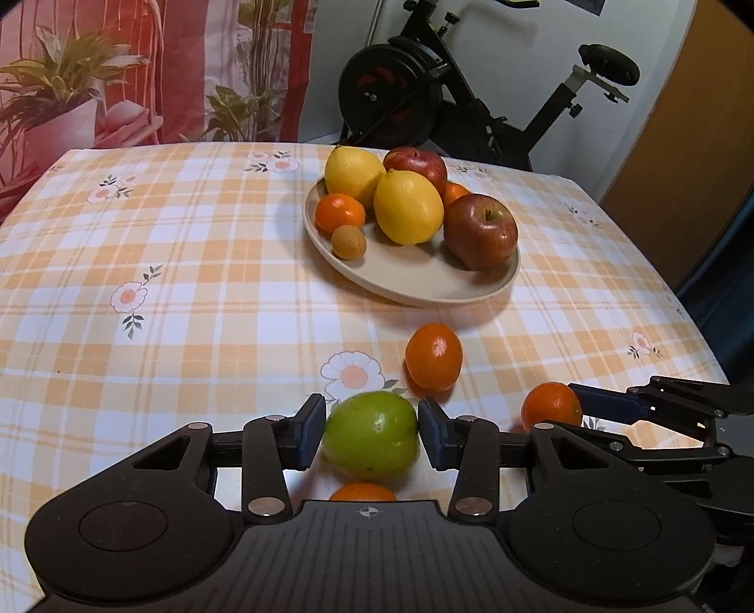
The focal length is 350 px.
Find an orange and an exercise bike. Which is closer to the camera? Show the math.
Orange: pixel (433, 350), depth ≈ 20.7 cm
Exercise bike: pixel (391, 103), depth ≈ 116.5 cm
Compare the depths: 20.7 < 116.5
Closer: orange
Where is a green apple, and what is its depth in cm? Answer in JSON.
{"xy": [370, 439], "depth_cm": 14.3}
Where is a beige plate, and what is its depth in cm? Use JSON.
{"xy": [422, 275], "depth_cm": 28.3}
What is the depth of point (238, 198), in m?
0.312
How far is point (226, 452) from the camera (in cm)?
9.2
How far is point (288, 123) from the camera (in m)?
0.891
